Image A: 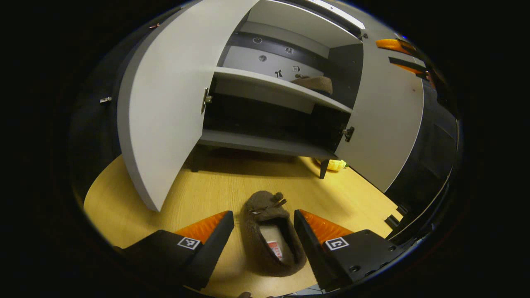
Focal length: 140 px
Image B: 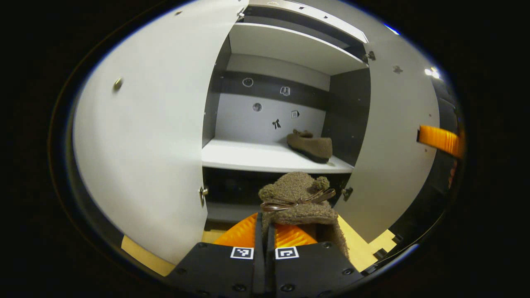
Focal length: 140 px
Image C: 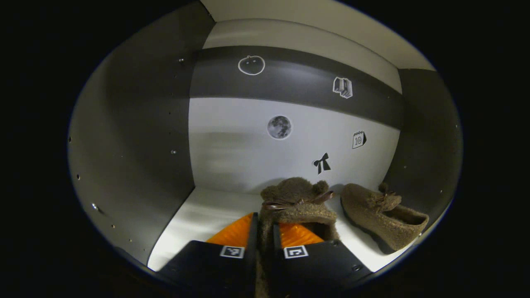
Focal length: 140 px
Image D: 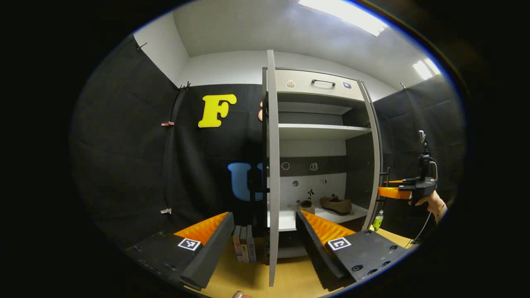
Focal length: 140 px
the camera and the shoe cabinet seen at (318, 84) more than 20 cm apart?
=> yes
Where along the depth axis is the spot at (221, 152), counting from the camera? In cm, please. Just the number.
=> 87.7
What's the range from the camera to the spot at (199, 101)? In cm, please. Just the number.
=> 91.5
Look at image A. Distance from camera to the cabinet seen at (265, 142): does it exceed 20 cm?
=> yes
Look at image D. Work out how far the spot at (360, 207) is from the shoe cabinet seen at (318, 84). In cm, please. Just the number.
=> 73.8
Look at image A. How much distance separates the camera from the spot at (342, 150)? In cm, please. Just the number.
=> 39.2
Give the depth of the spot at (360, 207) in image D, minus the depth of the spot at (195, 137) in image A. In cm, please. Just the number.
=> 27.4
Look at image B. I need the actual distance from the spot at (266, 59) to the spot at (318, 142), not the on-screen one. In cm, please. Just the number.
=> 46.3
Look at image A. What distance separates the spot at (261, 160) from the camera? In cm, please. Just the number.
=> 49.9
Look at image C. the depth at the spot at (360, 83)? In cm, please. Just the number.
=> 17.5
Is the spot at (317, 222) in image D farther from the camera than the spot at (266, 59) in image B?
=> no
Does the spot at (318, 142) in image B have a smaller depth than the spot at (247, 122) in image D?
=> yes
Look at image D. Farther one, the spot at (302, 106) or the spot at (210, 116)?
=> spot at (210, 116)
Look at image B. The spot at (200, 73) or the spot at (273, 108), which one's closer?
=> spot at (200, 73)
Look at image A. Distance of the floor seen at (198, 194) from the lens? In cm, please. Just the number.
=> 26.9
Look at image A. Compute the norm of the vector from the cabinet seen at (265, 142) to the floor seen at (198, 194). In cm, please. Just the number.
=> 23.2
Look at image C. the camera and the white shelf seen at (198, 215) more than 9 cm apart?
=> yes
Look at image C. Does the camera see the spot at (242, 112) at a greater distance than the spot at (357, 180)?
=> no
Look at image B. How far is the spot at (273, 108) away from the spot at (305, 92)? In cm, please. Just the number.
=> 17.8
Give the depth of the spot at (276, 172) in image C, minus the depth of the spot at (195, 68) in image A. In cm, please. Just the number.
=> 11.6
